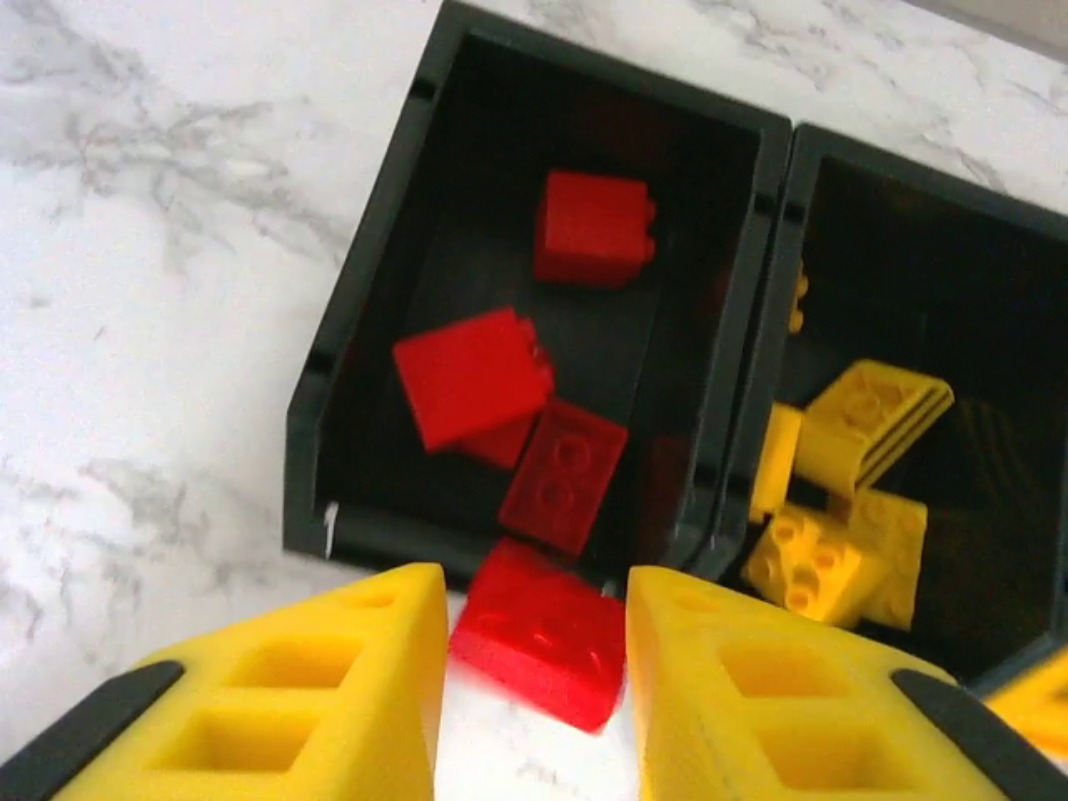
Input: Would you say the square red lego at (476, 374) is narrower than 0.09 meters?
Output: Yep
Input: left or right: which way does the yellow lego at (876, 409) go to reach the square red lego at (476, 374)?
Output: Left
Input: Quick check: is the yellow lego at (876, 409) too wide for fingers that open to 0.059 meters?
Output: Nope
